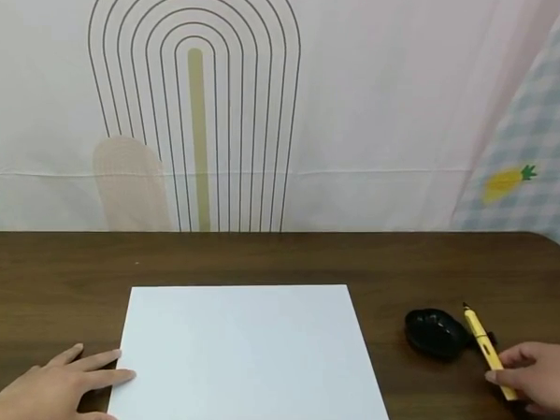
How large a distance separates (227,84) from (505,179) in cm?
43.8

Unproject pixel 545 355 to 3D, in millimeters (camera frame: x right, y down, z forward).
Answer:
(259, 159, 465)

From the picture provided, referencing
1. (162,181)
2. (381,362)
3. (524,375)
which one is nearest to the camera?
(524,375)

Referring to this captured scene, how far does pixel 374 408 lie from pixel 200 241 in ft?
1.168

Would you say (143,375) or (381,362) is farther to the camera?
(381,362)

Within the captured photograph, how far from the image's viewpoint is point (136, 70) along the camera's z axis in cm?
51.9

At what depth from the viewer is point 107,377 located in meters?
0.451

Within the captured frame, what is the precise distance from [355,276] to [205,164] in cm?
27.7

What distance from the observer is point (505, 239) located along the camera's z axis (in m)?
0.748

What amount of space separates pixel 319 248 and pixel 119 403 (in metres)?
0.380

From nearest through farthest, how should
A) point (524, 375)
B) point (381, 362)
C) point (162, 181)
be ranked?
point (524, 375)
point (381, 362)
point (162, 181)

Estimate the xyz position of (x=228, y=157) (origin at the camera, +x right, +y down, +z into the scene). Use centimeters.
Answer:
(-7.3, -8.1, 62.3)

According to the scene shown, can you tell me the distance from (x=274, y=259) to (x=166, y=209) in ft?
0.607

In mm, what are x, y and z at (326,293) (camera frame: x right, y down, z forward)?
(62, 126, 617)

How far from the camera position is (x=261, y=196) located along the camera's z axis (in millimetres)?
674

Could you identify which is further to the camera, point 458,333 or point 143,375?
point 458,333

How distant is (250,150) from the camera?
0.616 metres

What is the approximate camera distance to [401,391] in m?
0.507

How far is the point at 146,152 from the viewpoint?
23.37 inches

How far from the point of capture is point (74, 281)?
1.953 feet

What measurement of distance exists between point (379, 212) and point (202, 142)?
0.302 m

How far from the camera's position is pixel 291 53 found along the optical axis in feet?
1.743
